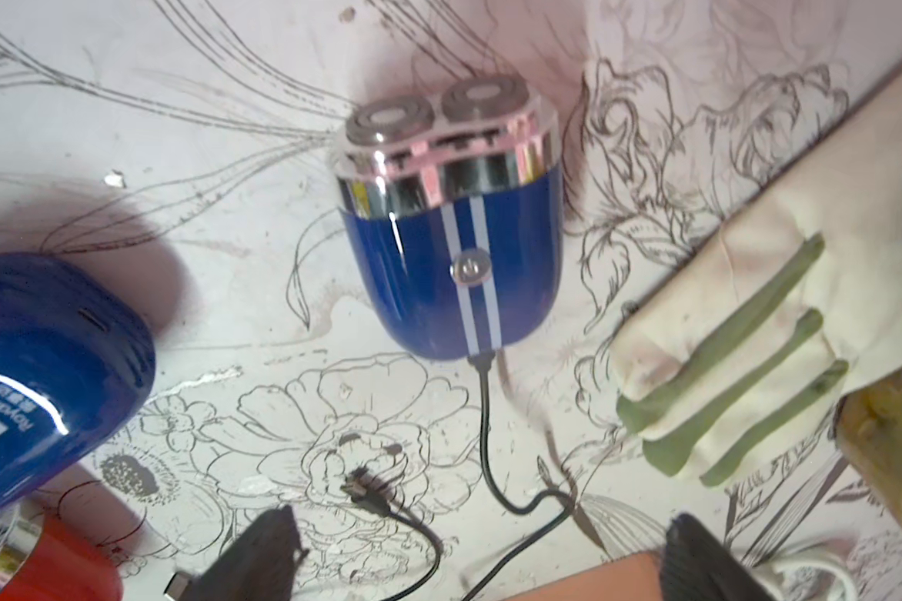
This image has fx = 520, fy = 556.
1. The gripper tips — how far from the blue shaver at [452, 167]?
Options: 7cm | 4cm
7cm
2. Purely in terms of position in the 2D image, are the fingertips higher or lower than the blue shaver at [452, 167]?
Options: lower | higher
lower
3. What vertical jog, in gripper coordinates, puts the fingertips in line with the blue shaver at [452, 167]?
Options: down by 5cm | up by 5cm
up by 5cm
